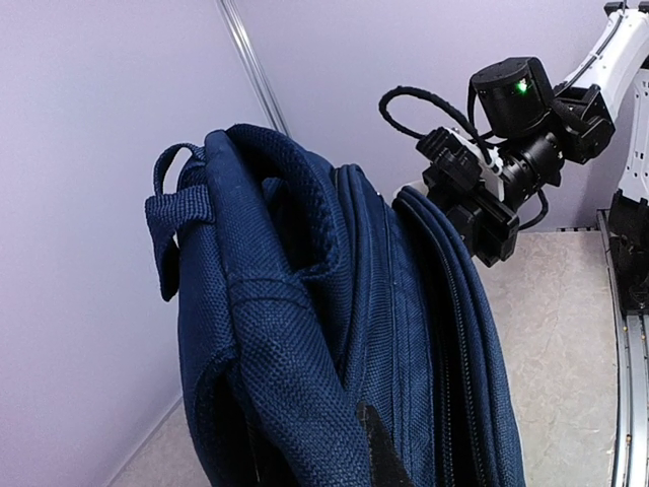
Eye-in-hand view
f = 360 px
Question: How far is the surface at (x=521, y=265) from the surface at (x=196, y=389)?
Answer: ~66.1 cm

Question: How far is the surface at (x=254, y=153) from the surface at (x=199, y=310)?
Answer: ~6.2 cm

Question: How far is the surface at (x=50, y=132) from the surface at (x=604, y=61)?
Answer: ~79.1 cm

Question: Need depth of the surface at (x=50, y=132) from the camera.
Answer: The depth is 45.8 cm.

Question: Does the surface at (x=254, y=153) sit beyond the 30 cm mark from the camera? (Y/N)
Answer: N.

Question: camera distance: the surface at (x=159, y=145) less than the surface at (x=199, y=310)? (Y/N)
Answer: N.

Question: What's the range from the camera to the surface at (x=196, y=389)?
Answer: Estimated at 6.9 cm.

